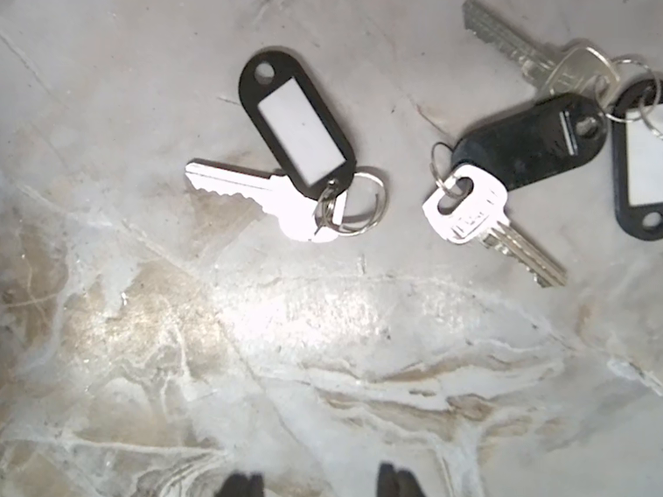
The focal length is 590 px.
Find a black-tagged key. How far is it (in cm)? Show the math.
Pixel: (290, 114)
Opposite edges: (254, 56), (339, 192)
Size in the image = √((339 - 254)² + (192 - 56)²) = 160 px
Real size ≈ 4.8 cm
Depth = focal length · real size / size in the image = 590 · 4.8 / 160 = 17.7 cm
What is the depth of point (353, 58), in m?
0.18
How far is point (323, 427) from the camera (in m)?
0.21
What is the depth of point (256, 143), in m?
0.19
